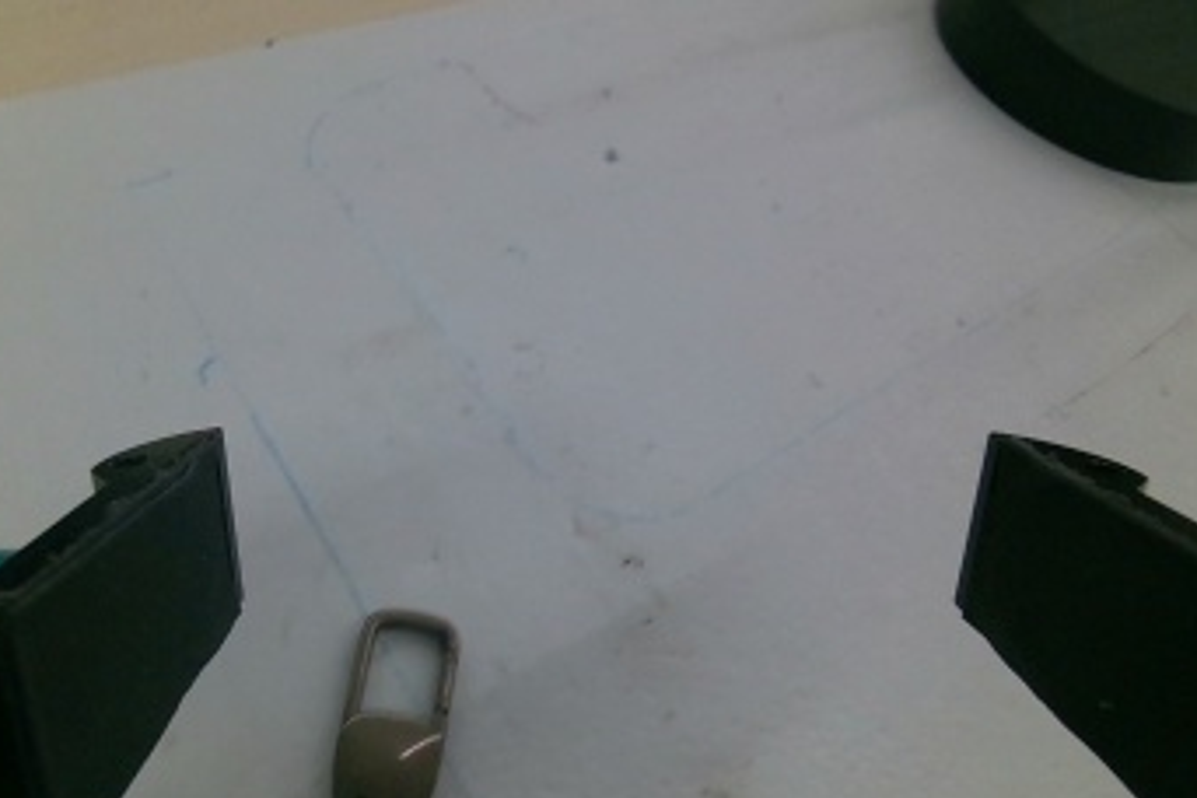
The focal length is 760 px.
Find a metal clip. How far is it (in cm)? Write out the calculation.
Pixel: (390, 743)
Edges: (345, 718), (442, 735)
Span in pixels = √((442 − 345)² + (735 − 718)²) = 98 px
Real span ≈ 1.9 cm
Depth = focal length × real span ÷ span in pixels = 760 × 1.9 ÷ 98 = 14.7 cm
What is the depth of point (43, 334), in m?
0.189
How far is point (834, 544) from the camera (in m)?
0.197
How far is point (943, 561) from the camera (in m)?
0.200
